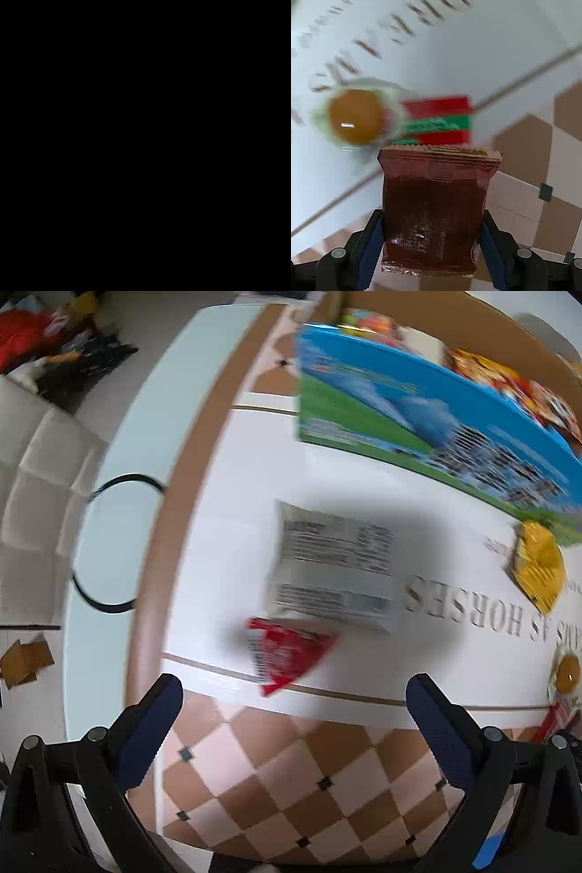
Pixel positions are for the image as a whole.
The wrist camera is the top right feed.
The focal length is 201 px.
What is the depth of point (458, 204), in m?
0.10
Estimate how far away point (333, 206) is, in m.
0.16
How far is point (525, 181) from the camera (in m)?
0.14
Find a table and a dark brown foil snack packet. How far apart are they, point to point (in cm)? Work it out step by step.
Table: at (578, 124), depth ≈ 12.9 cm
Dark brown foil snack packet: at (434, 212), depth ≈ 10.2 cm
Difference across the image ≈ 13.1 cm
Depth difference = 12.9 − 10.2 = 2.7 cm
Straight-line distance = √(difference across the image² + depth difference²) = √(13.1² + 2.7²) = 13.4 cm
